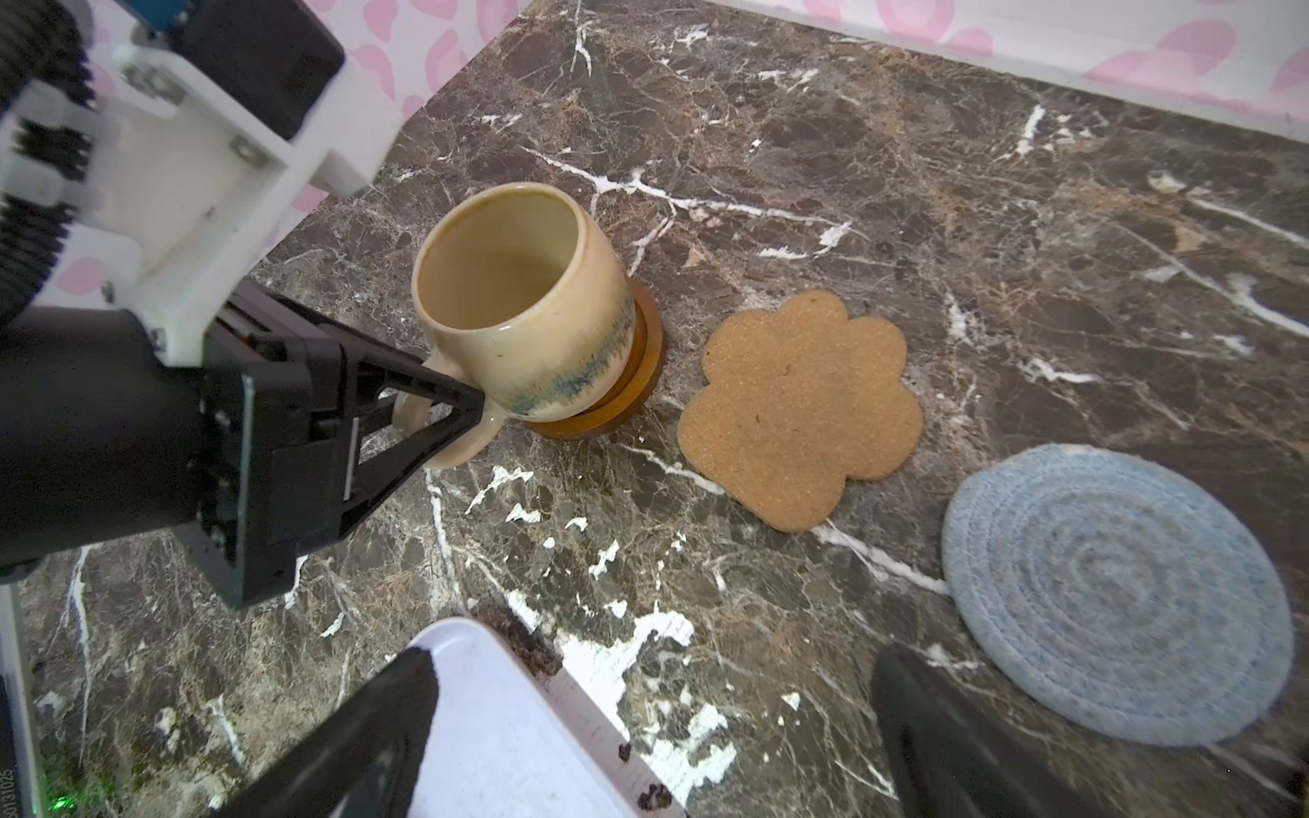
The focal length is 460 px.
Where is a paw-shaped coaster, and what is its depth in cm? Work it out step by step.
Position in the image: (799, 410)
Opposite edges: (733, 496), (872, 317)
Apparent size = √((872 - 733)² + (496 - 317)²) = 227 px
Real size ≈ 11.8 cm
Distance = focal length · real size / apparent size = 460 · 11.8 / 227 = 23.9 cm
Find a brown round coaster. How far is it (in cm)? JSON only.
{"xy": [639, 376], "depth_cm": 26.5}
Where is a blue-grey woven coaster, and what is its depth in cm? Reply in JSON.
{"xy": [1119, 594], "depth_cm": 18.0}
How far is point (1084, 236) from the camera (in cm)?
24.3
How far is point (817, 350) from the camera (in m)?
0.249
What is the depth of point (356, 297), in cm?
37.4
